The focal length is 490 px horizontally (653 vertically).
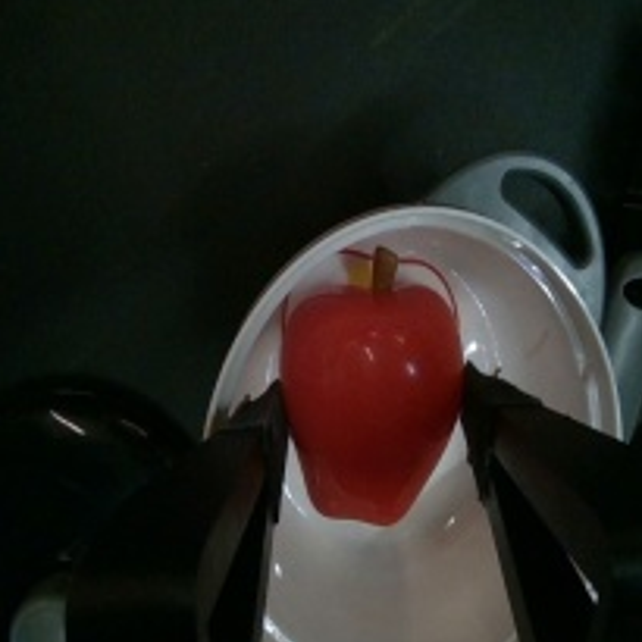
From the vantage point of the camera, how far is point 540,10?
0.167 m

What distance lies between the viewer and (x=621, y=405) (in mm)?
148

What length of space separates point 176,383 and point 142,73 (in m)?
0.076

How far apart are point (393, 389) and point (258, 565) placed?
1.74 inches

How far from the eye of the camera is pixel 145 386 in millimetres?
172

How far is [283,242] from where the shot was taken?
0.170 metres

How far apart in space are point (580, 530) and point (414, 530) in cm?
10.1

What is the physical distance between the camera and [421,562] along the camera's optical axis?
171 mm

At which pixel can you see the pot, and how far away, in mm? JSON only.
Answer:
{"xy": [543, 308], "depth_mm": 133}

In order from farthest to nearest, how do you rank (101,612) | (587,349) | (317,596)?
(317,596) > (587,349) > (101,612)

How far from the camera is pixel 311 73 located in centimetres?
16.4

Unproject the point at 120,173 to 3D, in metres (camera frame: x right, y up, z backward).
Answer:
(-0.065, 0.036, -0.163)

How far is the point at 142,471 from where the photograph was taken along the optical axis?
0.552ft

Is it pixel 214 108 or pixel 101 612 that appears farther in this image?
pixel 214 108

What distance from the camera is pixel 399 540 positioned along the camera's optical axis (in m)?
0.174

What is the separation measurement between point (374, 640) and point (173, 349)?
0.099m

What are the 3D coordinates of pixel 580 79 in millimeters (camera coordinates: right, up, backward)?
(92, 64, -171)

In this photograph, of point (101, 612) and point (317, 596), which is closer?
point (101, 612)
